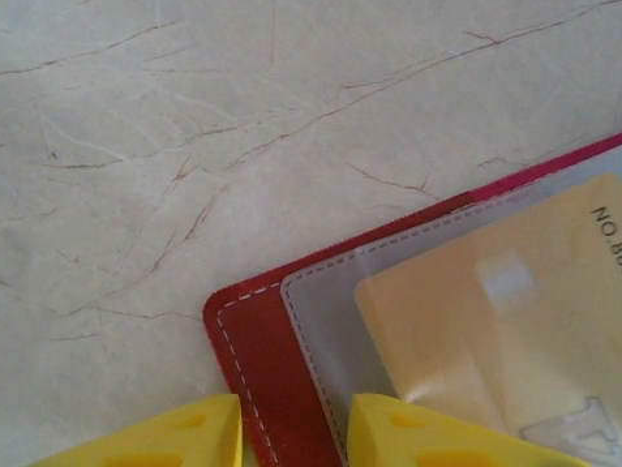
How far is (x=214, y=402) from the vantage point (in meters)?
0.085

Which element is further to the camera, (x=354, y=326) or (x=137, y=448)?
(x=354, y=326)

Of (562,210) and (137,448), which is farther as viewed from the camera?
(562,210)

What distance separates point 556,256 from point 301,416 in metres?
0.058

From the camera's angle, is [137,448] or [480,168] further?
[480,168]

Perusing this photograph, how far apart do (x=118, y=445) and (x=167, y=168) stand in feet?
0.174

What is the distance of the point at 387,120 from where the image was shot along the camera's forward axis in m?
0.110

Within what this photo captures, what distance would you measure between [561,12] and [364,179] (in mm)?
64

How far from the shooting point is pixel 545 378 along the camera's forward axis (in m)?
0.097

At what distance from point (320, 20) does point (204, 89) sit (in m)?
0.030

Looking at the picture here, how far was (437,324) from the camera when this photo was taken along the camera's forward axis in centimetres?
9.7

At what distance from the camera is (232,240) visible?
10.1cm

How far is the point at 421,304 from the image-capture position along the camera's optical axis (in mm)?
98

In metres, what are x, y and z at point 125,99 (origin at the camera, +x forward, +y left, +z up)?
(0.103, 0.038, 0.027)

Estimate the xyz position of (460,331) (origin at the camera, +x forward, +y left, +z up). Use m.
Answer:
(0.097, -0.028, -0.018)

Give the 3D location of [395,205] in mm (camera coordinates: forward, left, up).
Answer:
(107, -18, 6)

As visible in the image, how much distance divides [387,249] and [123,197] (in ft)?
0.175

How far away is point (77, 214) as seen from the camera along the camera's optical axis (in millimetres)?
98

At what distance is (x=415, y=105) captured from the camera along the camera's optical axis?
0.367 feet

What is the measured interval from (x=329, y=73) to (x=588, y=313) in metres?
0.071

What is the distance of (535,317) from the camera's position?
9.8 cm
